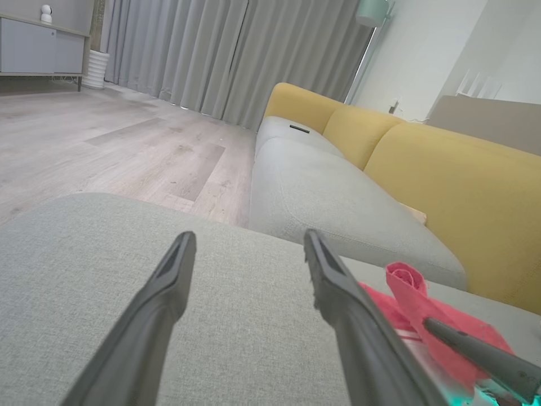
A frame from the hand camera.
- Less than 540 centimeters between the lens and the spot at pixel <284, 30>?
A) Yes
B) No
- A)
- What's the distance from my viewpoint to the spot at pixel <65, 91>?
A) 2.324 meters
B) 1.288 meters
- A)
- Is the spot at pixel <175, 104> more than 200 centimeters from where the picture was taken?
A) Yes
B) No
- A)
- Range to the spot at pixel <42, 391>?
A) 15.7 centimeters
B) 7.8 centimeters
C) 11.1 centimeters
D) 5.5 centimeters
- A)
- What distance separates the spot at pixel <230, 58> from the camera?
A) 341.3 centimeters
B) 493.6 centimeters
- A)
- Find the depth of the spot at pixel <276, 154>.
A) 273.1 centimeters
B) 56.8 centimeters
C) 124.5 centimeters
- C)
